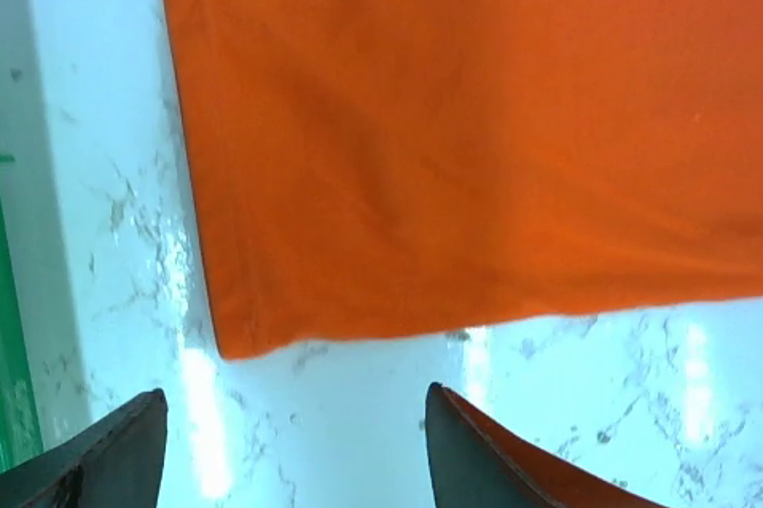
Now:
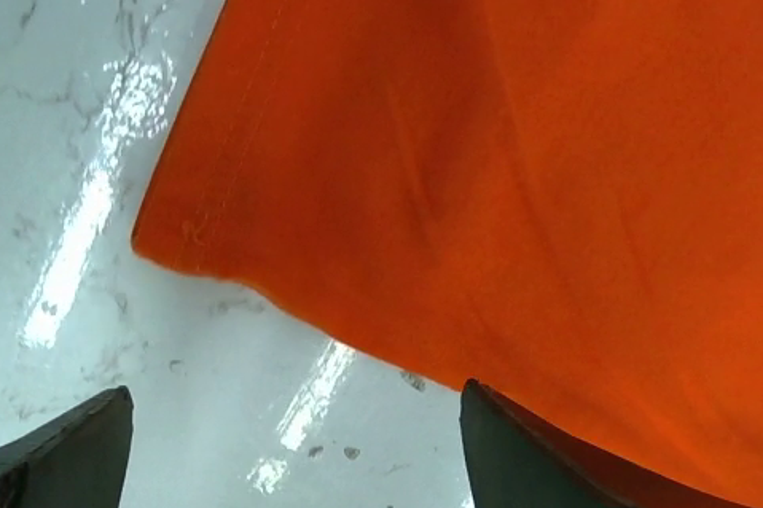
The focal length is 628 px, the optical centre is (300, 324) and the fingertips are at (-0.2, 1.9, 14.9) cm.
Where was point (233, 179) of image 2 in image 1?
[257, 280]
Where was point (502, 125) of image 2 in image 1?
[397, 142]
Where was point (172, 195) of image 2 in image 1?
[227, 312]
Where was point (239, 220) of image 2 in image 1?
[275, 301]
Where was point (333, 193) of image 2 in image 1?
[322, 250]
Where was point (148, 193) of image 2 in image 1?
[213, 320]
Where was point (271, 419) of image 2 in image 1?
[378, 417]
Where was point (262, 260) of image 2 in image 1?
[304, 317]
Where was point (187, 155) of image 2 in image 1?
[221, 283]
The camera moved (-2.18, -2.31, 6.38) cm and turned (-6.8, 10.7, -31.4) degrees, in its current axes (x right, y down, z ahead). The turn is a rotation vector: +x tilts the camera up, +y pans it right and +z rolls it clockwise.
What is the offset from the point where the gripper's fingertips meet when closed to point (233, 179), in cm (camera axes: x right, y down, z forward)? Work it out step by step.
In image 1: (257, 280)
Lens distortion: small
Without the rotation = (257, 280) rotated by (6.8, -10.7, 31.4) degrees = (192, 156)
Shift in x = 192 - 233 = -41 px
Pixels from centre = 192 - 300 = -108 px
Depth = (focal length * move right - pixels from centre * move ahead) / shift = (628 * (-2.18) - (-108) * 6.38) / (-41) = (-1369.04 - (-689.04)) / (-41) = -680 / (-41) = 16.6 cm
Right of the camera = (x - centre x) * depth / focal length = (233 - 300) * 16.6 / 628 = -1.8 cm
Down from the camera = (y - centre y) * depth / focal length = (179 - 324) * 16.6 / 628 = -3.8 cm
Offset = (right, down, depth) - fingertips = (-1.8, -3.8, 16.6) - (-0.2, 1.9, 14.9) = (-1.6, -5.7, 1.7) cm
Between the fingers? no
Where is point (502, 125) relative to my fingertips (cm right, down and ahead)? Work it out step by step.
In image 1: (397, 142)
Lens distortion: small
Without the rotation = (397, 142) rotated by (6.8, -10.7, 31.4) degrees = (387, 115)
Shift in x = 387 - 502 = -115 px
Pixels from centre = 387 - 300 = 87 px
Depth = (focal length * move right - pixels from centre * move ahead) / shift = (628 * (-2.18) - 87 * 6.38) / (-115) = (-1369.04 - 555.06) / (-115) = -1924.1 / (-115) = 16.7 cm
Right of the camera = (x - centre x) * depth / focal length = (502 - 300) * 16.7 / 628 = 5.4 cm
Down from the camera = (y - centre y) * depth / focal length = (125 - 324) * 16.7 / 628 = -5.3 cm
Offset = (right, down, depth) - fingertips = (5.4, -5.3, 16.7) - (-0.2, 1.9, 14.9) = (5.6, -7.2, 1.8) cm
Between the fingers? no
